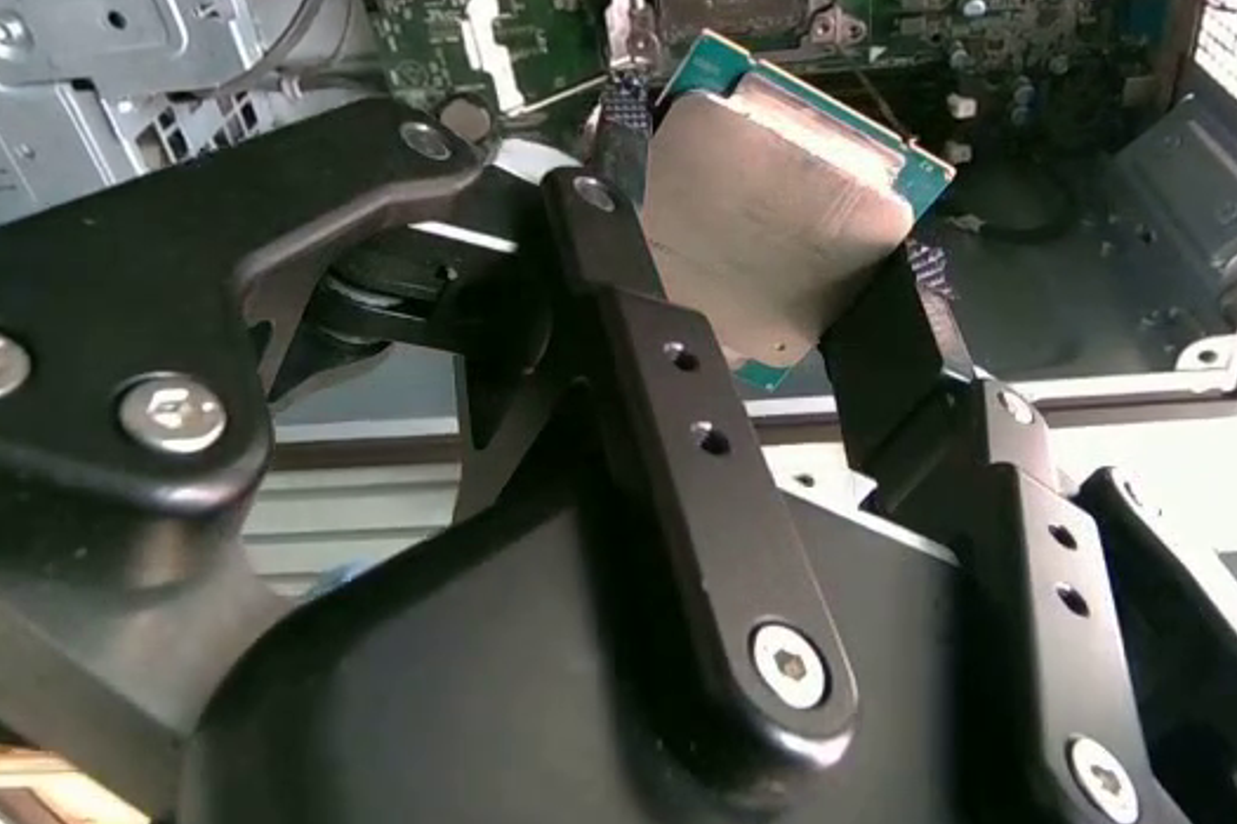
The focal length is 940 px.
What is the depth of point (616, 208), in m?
0.111
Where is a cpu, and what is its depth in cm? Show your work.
Location: (797, 220)
Endpoints: (648, 143), (863, 282)
Apparent size = √((863 − 648)² + (282 − 143)²) = 256 px
True size ≈ 3.9 cm
Distance = focal length × true size ÷ apparent size = 940 × 3.9 ÷ 256 = 14.3 cm
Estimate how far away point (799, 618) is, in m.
0.066
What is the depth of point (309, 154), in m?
0.092
